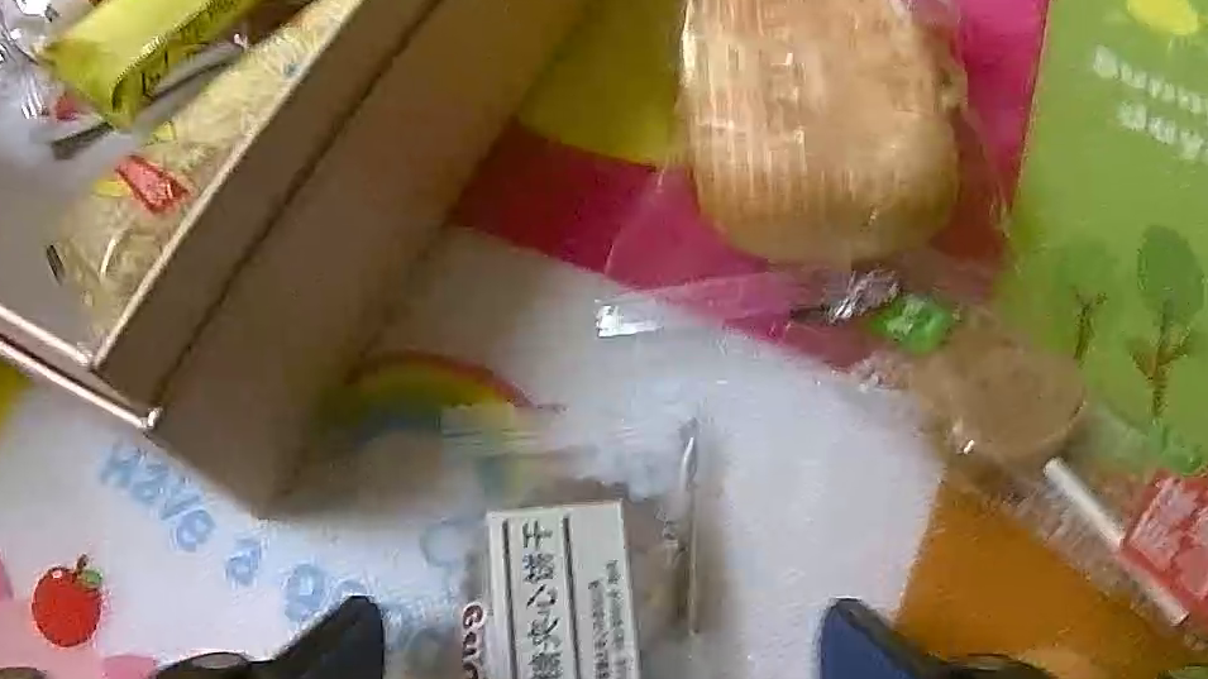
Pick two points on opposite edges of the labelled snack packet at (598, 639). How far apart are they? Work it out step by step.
True size ≈ 4.2 cm
Edges: (466, 647), (694, 634)
Apparent size = √((694 - 466)² + (647 - 634)²) = 228 px
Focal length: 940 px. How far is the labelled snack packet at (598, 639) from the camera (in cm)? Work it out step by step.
Depth = focal length · true size / apparent size = 940 · 4.2 / 228 = 17.3 cm
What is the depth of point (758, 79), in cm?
18.1
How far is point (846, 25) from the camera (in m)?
0.186
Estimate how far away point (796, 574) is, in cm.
17.0
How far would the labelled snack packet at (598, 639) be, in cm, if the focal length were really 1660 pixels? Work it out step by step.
Depth = focal length · true size / apparent size = 1660 · 4.2 / 228 = 30.6 cm
